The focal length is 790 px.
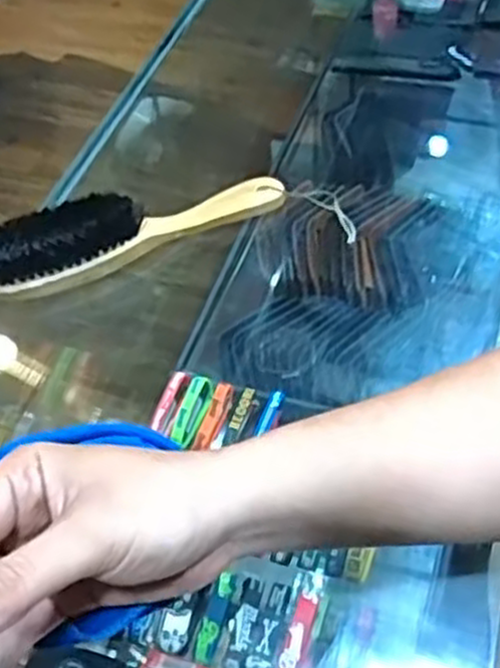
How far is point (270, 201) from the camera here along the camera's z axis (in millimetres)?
623

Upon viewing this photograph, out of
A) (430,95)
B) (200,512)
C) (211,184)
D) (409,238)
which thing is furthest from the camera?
(211,184)

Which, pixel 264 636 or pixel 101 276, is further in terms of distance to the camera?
pixel 264 636

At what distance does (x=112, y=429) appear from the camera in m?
0.442

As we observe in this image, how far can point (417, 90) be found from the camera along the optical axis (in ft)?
4.669

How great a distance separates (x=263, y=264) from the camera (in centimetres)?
113.3

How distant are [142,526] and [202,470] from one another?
0.167 feet

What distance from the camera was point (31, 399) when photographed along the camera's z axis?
888mm

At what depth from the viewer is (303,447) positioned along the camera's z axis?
0.376m

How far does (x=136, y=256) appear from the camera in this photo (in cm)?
60.0

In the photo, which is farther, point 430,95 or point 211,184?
point 211,184

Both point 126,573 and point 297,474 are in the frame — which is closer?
point 126,573

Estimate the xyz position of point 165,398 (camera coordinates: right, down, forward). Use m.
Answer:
(-0.091, 0.070, 0.849)

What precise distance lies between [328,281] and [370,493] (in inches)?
29.46

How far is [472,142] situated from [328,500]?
53.49 inches

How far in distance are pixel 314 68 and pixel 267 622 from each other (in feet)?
4.180

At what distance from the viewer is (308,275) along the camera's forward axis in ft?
3.680

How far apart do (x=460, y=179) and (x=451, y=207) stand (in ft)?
0.208

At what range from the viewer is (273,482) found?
36.5 cm

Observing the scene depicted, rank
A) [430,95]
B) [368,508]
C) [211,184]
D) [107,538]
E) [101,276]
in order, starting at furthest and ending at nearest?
[211,184], [430,95], [101,276], [368,508], [107,538]

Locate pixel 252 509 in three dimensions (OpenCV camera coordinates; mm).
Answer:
(1, 82, 362)

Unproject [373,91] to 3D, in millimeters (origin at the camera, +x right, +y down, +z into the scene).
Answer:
(214, -413, 1409)

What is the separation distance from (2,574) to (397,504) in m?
0.191
